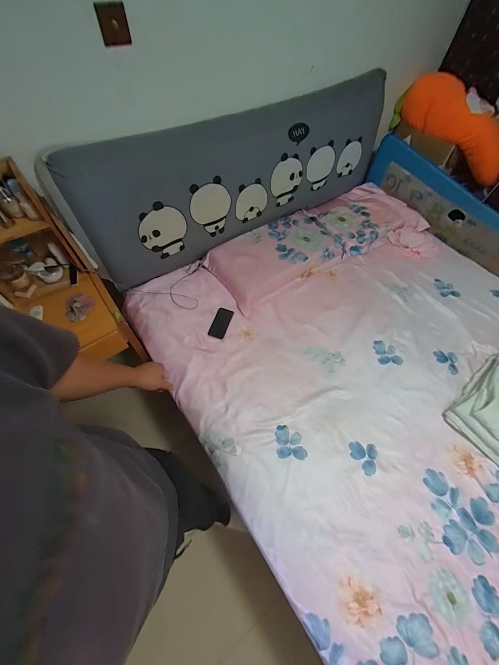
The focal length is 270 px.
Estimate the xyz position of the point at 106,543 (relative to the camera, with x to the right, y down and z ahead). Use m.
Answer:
(-0.154, 0.227, 0.288)

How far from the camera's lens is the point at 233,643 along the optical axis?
108.3cm

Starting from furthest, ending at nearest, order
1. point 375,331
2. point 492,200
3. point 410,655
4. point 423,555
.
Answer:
point 492,200 > point 375,331 > point 423,555 > point 410,655

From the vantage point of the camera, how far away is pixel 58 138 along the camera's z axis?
82.0 centimetres

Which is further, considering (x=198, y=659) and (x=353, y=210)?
(x=353, y=210)

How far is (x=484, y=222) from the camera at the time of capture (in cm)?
146.0

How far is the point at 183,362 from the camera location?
117.2 centimetres

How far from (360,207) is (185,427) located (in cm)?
162.4

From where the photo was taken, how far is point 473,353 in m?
1.23

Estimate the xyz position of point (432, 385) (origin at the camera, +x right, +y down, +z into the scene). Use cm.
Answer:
(77.9, 22.6, 113.9)

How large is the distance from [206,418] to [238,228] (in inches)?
39.09

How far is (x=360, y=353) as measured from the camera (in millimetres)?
1219

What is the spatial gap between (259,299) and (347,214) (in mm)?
809

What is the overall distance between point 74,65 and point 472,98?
7.227 feet

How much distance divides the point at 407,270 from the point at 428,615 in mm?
1433

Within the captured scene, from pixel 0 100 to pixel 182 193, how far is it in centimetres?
57.6

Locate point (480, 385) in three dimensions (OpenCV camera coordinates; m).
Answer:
(0.925, 0.212, 1.069)

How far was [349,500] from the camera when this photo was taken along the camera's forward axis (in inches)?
36.20

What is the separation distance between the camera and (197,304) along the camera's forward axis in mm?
1323

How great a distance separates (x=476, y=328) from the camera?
51.99 inches

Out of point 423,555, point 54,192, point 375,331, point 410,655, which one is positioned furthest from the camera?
point 375,331

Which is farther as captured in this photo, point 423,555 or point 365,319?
point 365,319

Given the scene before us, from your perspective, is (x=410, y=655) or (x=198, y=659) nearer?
(x=410, y=655)
